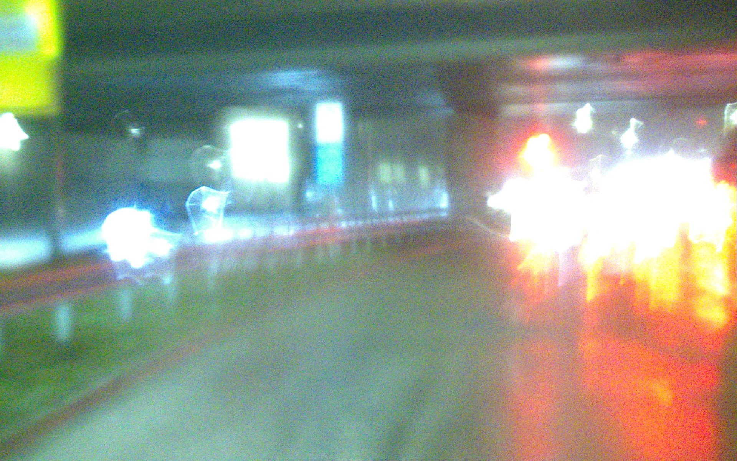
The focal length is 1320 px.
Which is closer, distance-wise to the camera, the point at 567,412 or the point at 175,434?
the point at 175,434

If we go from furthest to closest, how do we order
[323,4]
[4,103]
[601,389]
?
[323,4], [4,103], [601,389]

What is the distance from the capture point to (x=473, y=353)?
13.8m

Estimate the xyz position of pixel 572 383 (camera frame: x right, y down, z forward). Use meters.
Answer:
(1.83, 1.38, 11.64)

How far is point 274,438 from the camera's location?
28.5ft

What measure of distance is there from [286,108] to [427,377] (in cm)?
1808

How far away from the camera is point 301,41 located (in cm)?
3545

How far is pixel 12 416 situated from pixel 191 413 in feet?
5.00

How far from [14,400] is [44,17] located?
7.23m

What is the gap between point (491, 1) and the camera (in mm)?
31148

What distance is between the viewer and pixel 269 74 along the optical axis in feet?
95.7

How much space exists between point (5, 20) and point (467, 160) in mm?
38338

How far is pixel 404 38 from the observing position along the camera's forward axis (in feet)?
112

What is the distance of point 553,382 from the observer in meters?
11.7

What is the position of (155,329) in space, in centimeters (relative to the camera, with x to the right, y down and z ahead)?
(-224, 109, 1402)

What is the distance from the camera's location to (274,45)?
35860 mm

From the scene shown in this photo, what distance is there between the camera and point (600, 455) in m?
8.39

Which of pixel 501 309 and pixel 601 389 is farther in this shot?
pixel 501 309

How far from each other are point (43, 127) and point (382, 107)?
47.8ft

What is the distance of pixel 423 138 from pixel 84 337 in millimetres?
17298

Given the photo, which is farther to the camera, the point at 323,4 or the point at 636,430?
the point at 323,4

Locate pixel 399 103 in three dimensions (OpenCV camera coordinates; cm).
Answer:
(74, -271, 2920)

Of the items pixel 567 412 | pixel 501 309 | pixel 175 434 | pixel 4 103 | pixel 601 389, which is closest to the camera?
pixel 175 434
